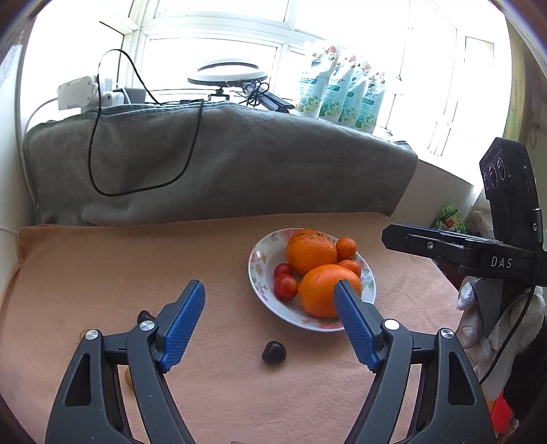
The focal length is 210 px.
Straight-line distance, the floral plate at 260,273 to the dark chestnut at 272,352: 10.5 centimetres.
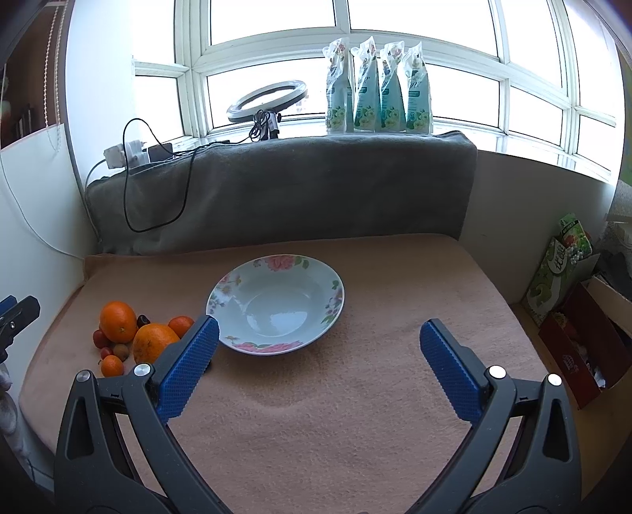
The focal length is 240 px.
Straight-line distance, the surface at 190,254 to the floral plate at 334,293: 30.2 centimetres.
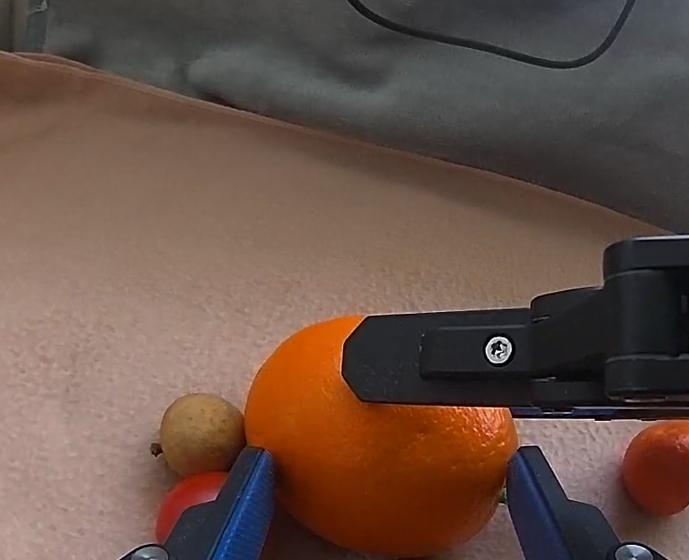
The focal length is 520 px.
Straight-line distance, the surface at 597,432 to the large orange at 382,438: 13.0 centimetres.
